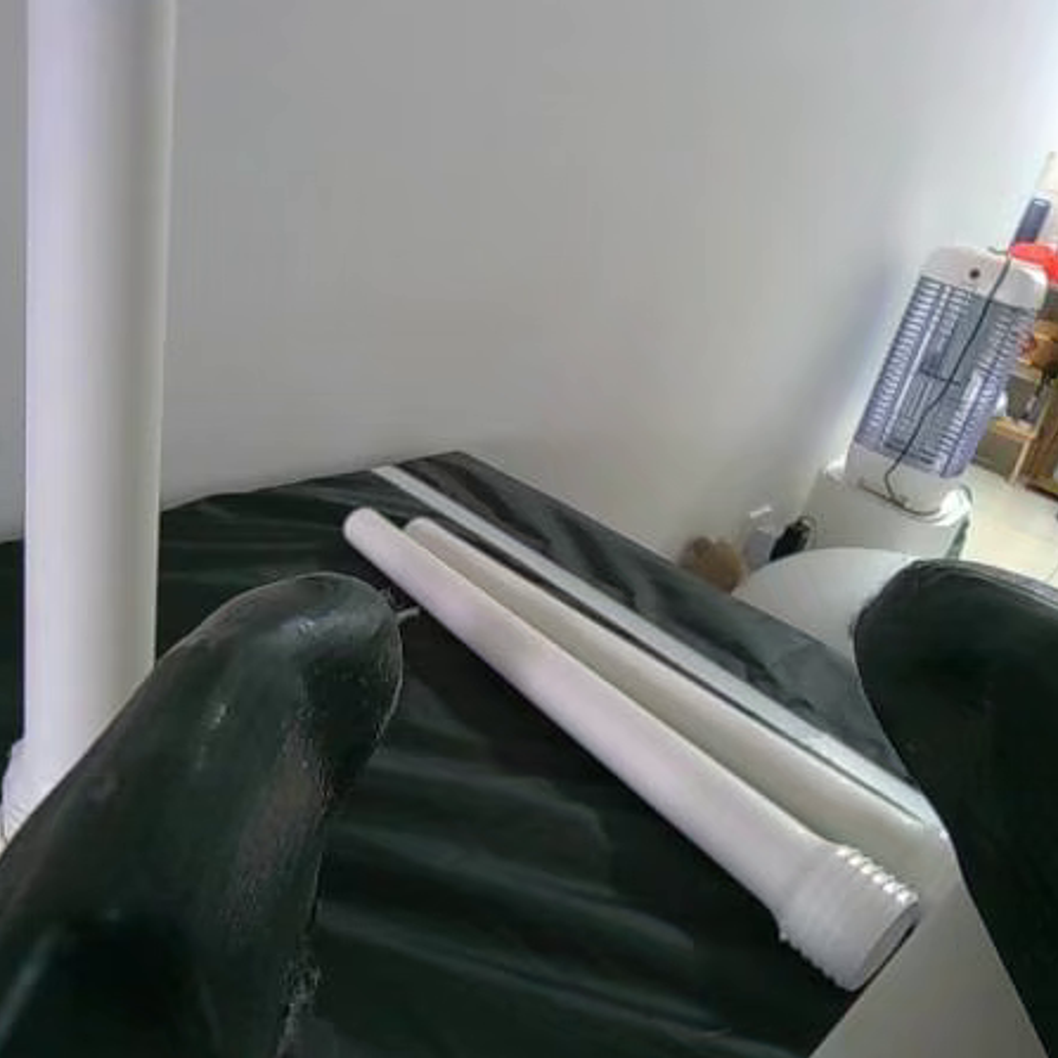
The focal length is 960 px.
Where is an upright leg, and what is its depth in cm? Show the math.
Location: (95, 356)
Edges: (27, 422), (159, 427)
Size in the image = √((159 − 27)² + (427 − 422)²) = 132 px
Actual size ≈ 3.6 cm
Depth = focal length × actual size ÷ size in the image = 960 × 3.6 ÷ 132 = 26.2 cm
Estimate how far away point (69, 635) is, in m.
0.285
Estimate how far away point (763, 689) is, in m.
0.538
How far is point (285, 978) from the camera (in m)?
0.071
